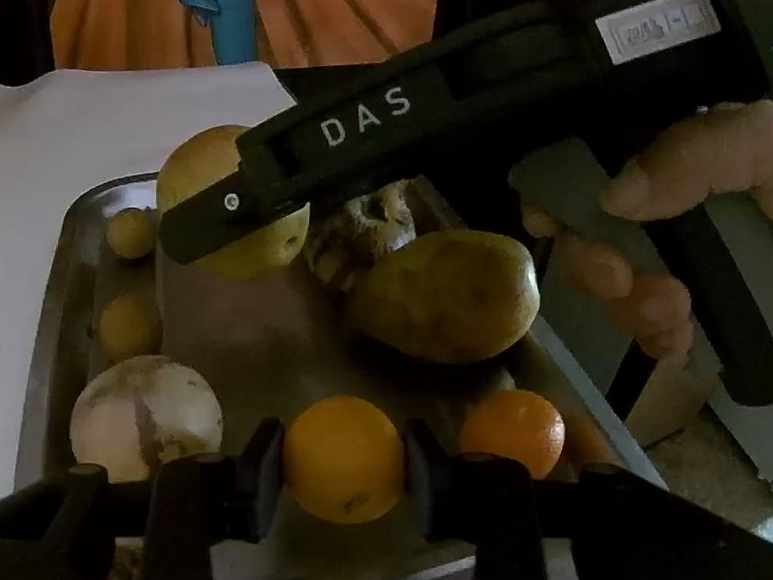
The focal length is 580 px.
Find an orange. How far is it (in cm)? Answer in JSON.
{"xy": [343, 455], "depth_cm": 12.5}
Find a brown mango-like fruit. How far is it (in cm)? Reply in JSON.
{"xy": [443, 296], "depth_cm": 20.0}
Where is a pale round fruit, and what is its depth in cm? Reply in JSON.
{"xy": [144, 416], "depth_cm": 15.5}
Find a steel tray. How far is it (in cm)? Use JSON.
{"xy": [70, 269], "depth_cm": 25.5}
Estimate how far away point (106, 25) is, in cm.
69.9
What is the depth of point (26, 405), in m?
0.186
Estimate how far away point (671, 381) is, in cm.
81.4
